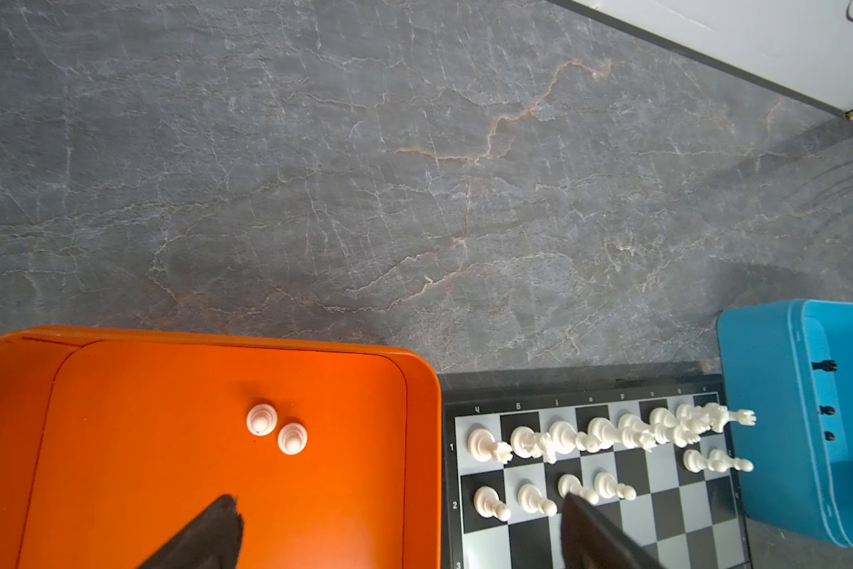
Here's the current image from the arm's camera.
| lateral and vertical gripper move to the board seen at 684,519 | 21.9 cm to the right and 16.2 cm down |
| Euclidean distance to the white pawn seen at 488,506 from fingertips | 13.3 cm |
| finger-to-orange tray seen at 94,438 gap | 16.8 cm |
| approach-axis distance from the jaw tips to the board | 10.6 cm |
